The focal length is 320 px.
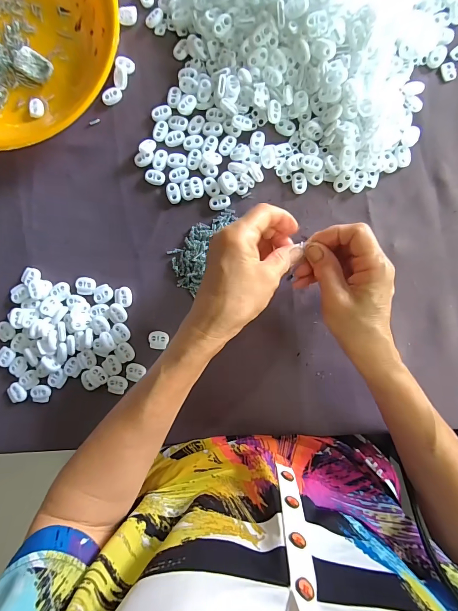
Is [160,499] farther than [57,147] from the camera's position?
No

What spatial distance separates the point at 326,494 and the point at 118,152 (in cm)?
40.8

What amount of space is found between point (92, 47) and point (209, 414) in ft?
1.40

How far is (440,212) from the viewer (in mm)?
333

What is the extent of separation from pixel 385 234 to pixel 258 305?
17.7 cm

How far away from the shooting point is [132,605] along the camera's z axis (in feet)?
0.57

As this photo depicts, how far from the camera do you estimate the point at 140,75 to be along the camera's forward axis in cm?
36.5

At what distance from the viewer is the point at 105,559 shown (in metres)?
0.22

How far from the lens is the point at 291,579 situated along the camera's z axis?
0.19m

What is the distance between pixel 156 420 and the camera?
0.26m

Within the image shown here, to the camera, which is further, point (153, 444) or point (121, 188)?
point (121, 188)

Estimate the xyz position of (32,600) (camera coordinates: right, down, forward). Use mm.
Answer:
(-115, 172, 187)

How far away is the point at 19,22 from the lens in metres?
0.37

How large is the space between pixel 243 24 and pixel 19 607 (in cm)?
49.9

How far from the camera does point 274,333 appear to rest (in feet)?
1.11

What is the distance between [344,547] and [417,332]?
0.686ft

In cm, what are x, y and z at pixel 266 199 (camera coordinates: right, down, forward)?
(4.1, -11.5, 34.8)

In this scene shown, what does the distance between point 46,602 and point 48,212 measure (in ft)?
1.15

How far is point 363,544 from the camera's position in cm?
23.3

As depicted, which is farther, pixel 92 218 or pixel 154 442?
pixel 92 218

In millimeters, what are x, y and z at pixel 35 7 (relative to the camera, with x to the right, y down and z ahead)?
(-225, -346, 372)
